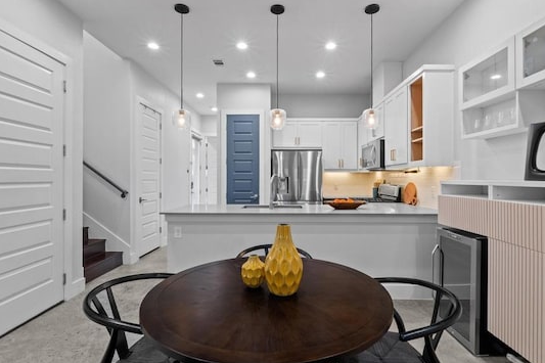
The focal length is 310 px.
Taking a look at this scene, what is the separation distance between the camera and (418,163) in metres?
3.28

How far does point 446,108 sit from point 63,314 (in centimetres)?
415

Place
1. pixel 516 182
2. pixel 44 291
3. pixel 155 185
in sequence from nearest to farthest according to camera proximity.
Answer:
pixel 516 182 < pixel 44 291 < pixel 155 185

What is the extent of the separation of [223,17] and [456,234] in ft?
10.2

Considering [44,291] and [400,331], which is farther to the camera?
[44,291]

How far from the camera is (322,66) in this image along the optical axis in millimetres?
4741

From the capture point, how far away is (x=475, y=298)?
2.10 meters

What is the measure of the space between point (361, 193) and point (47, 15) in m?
5.21

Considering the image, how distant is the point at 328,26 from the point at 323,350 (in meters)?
3.49

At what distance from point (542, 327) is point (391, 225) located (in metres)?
1.57

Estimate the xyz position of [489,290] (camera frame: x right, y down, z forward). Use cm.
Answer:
(148, 74, 206)

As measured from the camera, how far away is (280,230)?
131 centimetres

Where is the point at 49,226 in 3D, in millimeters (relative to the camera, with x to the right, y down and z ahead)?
(-2071, 420, 2985)

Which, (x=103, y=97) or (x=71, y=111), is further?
(x=103, y=97)

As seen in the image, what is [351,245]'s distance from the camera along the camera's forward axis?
125 inches

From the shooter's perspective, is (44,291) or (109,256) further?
(109,256)

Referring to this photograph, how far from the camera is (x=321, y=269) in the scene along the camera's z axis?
1.68 meters

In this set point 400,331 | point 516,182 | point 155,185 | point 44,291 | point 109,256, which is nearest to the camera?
point 400,331

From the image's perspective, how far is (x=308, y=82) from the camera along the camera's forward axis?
548 centimetres

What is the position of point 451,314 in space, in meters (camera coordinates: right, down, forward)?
(0.70, 0.52, 1.18)

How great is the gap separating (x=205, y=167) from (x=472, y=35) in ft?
22.3

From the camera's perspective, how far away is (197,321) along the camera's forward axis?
1.08 m

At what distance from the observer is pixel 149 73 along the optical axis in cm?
522
